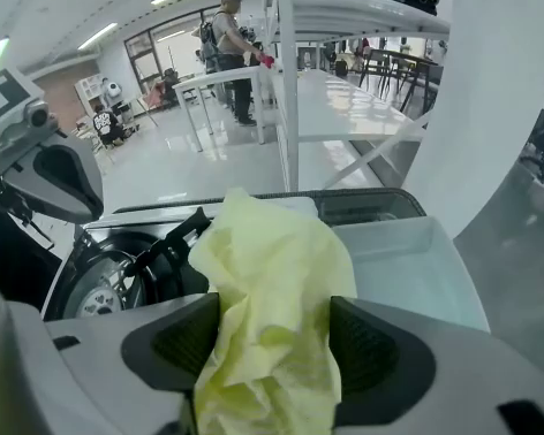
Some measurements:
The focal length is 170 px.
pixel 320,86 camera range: 40in
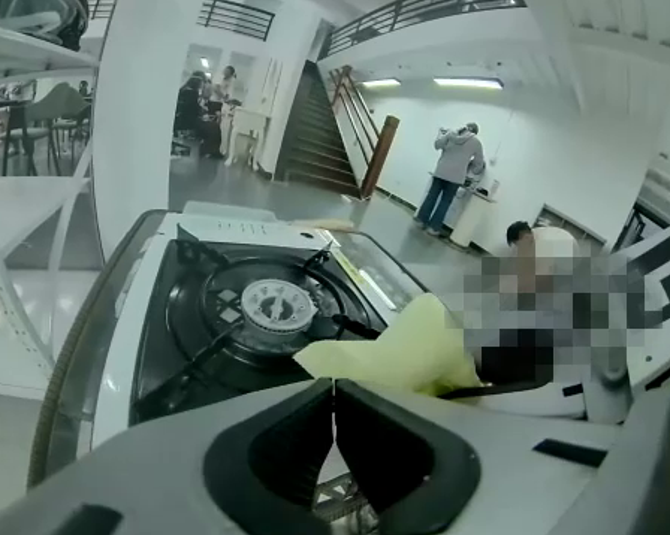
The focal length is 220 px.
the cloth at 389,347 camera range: 6in
